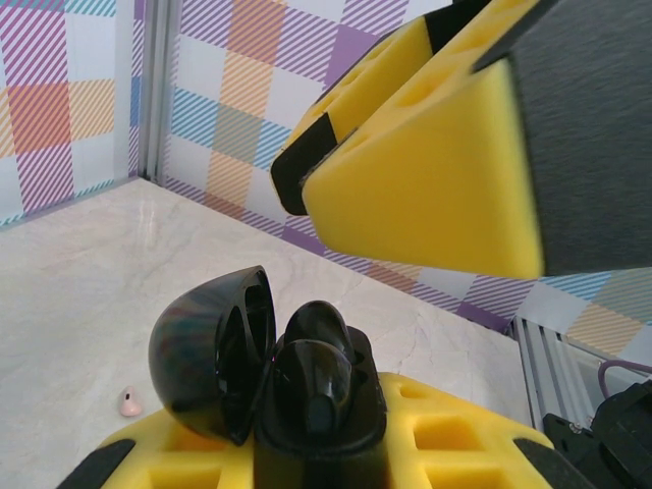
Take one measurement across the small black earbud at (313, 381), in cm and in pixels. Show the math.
True span ≈ 1.3 cm
Edge pixels: (313, 340), (313, 434)
Span in the image = 434 − 340 = 94 px
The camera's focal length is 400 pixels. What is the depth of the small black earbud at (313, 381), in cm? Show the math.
Distance = focal length × true span ÷ span in the image = 400 × 1.3 ÷ 94 = 5.5 cm
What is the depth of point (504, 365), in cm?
56.7
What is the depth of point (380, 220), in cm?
6.8
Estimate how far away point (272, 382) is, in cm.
6.5
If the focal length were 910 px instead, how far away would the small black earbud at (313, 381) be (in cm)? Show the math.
Distance = focal length × true span ÷ span in the image = 910 × 1.3 ÷ 94 = 12.6 cm
